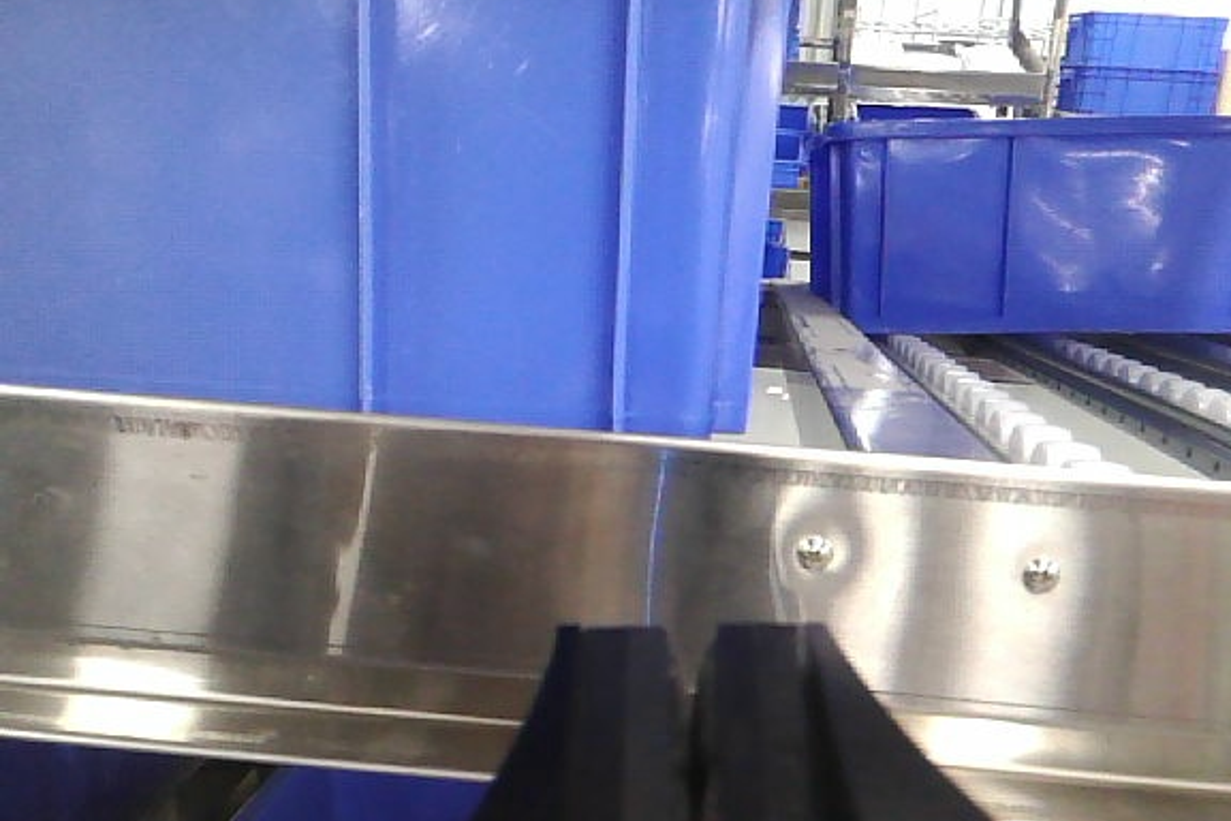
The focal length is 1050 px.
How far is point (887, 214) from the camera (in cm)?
87.4
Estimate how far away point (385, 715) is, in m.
0.293
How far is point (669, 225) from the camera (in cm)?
27.9
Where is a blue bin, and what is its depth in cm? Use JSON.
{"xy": [1185, 225], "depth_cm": 87.5}
